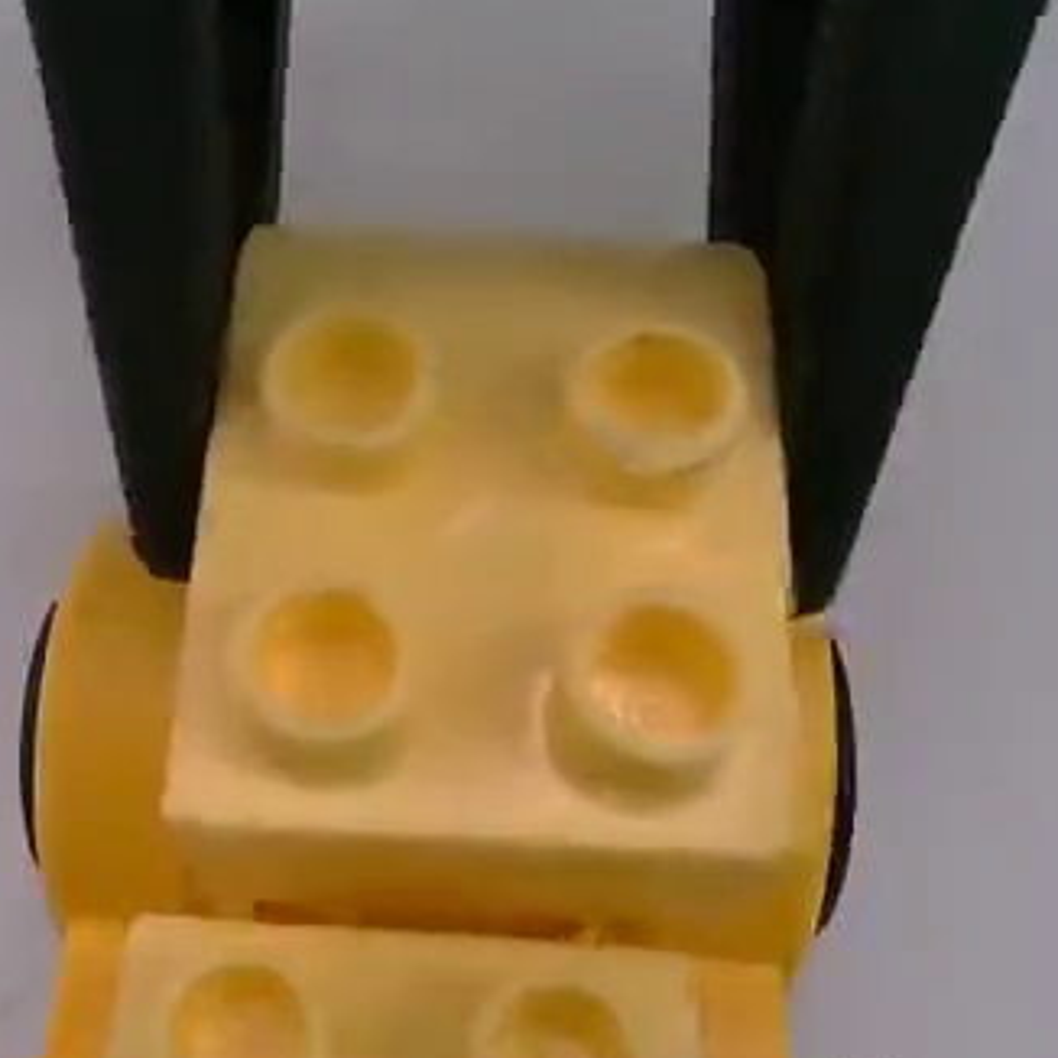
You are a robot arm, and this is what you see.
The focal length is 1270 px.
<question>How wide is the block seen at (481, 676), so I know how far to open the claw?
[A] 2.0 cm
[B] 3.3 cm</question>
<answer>B</answer>
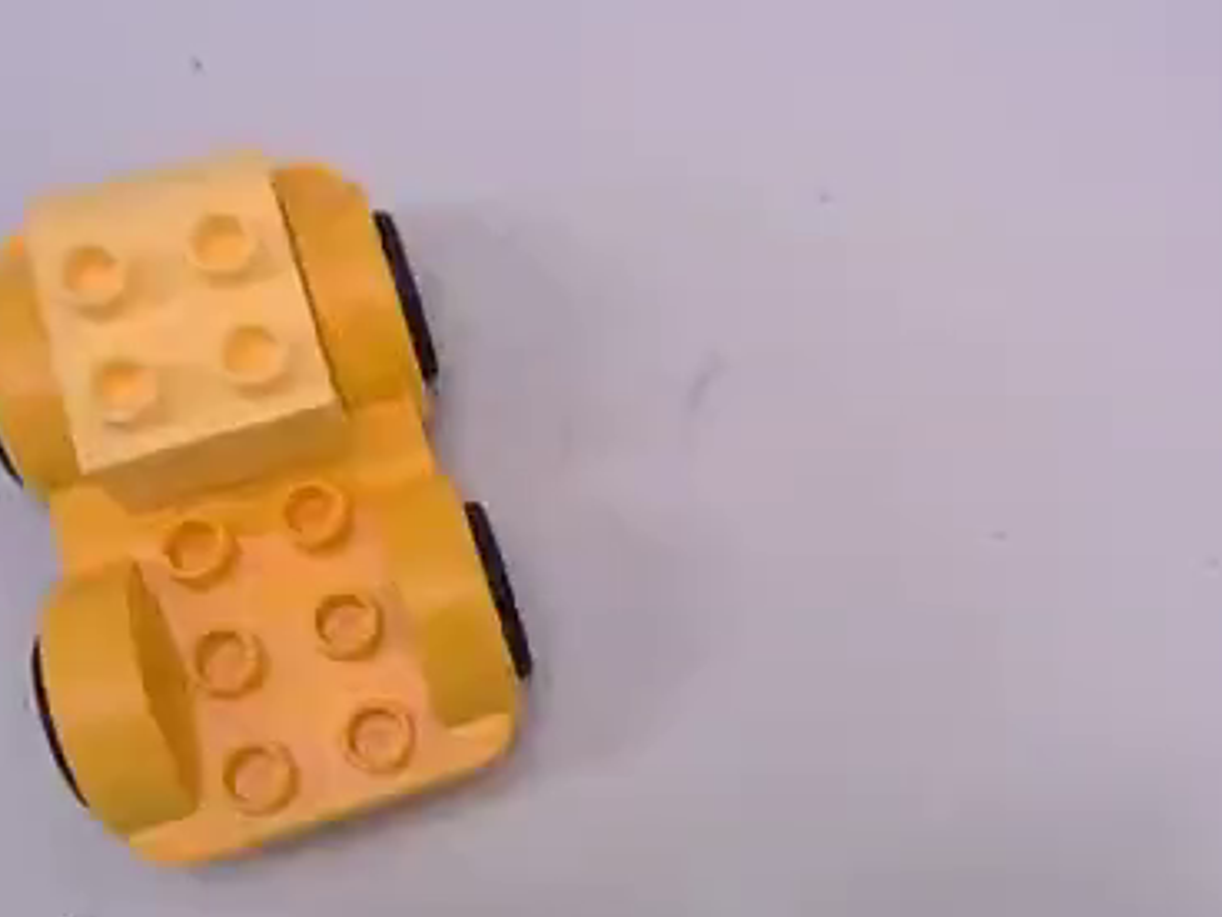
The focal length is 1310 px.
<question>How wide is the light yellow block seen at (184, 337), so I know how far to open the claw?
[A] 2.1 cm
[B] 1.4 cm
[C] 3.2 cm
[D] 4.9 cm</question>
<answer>C</answer>
